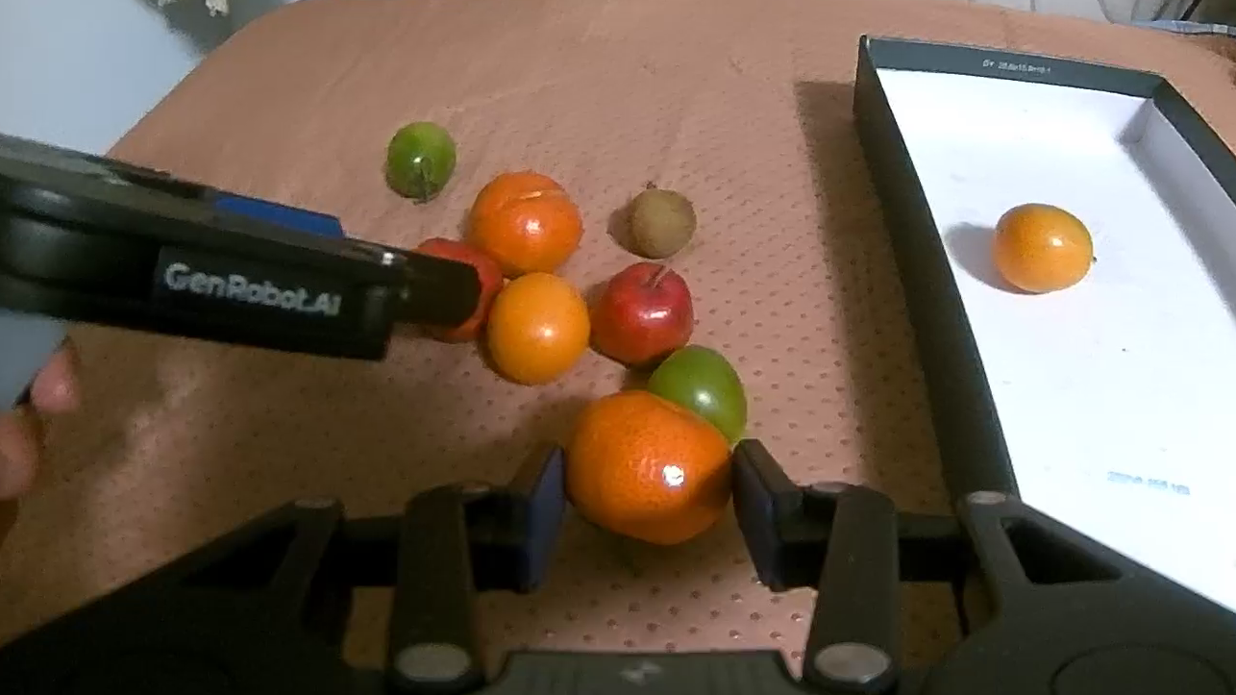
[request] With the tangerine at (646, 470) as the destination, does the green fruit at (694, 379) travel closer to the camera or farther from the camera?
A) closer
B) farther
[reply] A
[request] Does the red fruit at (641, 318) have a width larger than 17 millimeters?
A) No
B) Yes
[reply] B
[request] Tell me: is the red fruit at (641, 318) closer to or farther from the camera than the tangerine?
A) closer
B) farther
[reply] B
